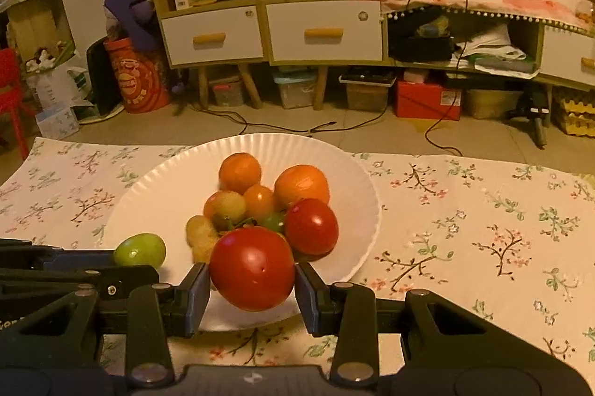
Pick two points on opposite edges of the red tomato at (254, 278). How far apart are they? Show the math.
Real size ~ 3.5 cm
Endpoints: (241, 228), (263, 310)
Apparent size = sqrt((263 - 241)**2 + (310 - 228)**2) = 85 px
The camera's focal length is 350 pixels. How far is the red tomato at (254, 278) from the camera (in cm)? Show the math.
Distance = focal length * real size / apparent size = 350 * 3.5 / 85 = 14.4 cm
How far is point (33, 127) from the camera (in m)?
1.48
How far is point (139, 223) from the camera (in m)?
0.28
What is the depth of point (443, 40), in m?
0.86
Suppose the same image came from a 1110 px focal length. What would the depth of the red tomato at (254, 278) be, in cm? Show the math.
Distance = focal length * real size / apparent size = 1110 * 3.5 / 85 = 45.7 cm
